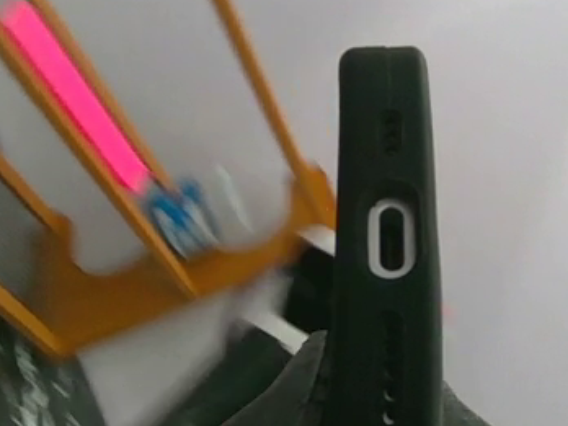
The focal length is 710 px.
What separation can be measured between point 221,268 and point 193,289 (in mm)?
31

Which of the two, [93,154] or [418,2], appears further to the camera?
[418,2]

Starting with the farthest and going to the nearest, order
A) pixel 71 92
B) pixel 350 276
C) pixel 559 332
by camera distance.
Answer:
pixel 559 332
pixel 71 92
pixel 350 276

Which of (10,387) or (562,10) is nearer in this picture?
(10,387)

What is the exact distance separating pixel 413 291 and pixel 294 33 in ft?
2.462

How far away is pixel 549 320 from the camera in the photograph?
0.731 meters

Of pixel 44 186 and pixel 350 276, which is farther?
pixel 44 186

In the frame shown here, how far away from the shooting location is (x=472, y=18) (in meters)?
0.780

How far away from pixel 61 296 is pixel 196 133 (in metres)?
0.231

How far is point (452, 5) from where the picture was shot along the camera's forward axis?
2.575ft

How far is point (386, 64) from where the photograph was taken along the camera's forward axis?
0.112 meters

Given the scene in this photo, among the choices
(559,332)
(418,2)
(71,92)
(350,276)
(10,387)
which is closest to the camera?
(350,276)

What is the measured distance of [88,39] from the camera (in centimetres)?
83.9

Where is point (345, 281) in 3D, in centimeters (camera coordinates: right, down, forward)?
(0.8, 0.9, 9.3)

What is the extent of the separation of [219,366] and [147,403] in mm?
552

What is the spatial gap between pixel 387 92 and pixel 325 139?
0.690 m

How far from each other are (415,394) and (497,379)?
2.319 feet

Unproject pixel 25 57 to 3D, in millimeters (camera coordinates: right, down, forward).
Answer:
(-163, -98, 486)

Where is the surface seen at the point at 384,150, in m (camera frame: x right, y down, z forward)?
(0.015, -0.009, 0.103)

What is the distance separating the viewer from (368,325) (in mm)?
88

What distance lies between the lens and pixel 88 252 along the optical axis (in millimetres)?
754

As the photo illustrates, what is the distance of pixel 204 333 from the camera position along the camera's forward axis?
785mm

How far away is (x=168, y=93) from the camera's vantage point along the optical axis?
0.823 meters
